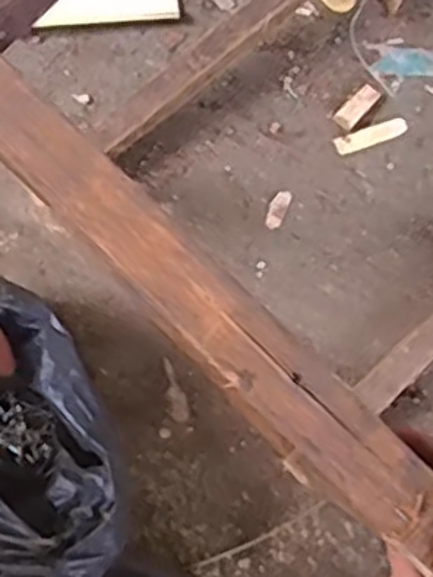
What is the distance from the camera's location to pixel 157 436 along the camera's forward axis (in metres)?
0.595

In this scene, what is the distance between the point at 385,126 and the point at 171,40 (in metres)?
0.182

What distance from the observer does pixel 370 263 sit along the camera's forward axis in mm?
628

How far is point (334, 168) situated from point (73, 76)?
21.7cm

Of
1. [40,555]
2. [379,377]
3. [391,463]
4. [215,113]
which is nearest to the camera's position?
[391,463]

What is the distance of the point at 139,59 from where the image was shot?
65.2cm

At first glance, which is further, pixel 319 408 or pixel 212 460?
pixel 212 460

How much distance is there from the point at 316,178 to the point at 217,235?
0.293 feet

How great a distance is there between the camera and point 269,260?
624 mm

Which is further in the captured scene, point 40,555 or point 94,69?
point 94,69

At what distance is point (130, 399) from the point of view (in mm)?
597

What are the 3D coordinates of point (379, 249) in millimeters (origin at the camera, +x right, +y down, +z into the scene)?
(123, -30, 634)

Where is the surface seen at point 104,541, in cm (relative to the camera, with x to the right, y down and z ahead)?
(-6.3, 14.1, 47.0)

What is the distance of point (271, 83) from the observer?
0.653 meters

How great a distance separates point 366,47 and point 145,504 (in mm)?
393

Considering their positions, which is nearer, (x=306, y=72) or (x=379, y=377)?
(x=379, y=377)

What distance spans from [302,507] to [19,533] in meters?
0.202

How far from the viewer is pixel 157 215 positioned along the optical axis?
31.3 cm

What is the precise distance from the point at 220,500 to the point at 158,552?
5.5cm

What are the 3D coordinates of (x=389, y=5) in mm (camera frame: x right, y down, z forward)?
(137, -225, 659)

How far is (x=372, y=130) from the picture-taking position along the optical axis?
0.650m

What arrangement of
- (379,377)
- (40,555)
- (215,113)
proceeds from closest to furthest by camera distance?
1. (40,555)
2. (379,377)
3. (215,113)

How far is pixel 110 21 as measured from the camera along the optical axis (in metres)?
0.649
